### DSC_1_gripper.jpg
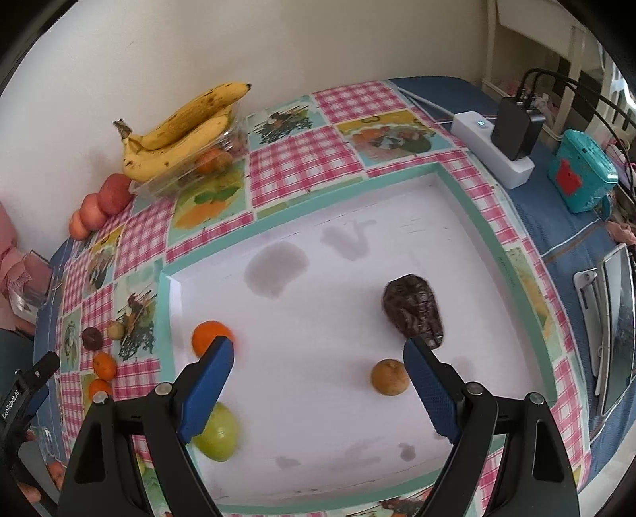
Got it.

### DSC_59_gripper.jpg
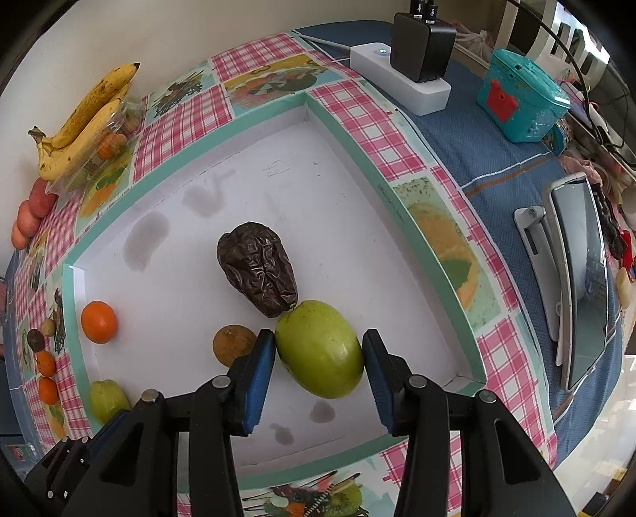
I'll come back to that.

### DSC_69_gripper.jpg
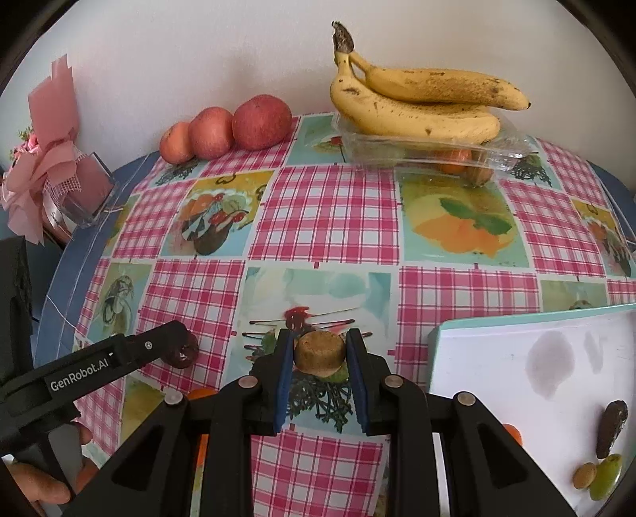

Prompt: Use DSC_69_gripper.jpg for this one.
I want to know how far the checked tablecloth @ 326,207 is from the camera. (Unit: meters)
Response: 0.212

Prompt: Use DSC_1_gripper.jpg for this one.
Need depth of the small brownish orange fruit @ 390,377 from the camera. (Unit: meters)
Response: 0.140

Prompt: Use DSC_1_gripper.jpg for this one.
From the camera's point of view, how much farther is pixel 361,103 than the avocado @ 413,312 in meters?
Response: 0.160

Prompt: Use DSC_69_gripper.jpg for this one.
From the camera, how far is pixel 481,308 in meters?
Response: 0.145

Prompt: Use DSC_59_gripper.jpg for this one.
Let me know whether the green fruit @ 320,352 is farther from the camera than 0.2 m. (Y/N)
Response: N.

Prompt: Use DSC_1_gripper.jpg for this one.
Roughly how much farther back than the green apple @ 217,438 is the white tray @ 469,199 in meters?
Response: 0.032

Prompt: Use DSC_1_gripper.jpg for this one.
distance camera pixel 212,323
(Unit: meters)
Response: 0.180

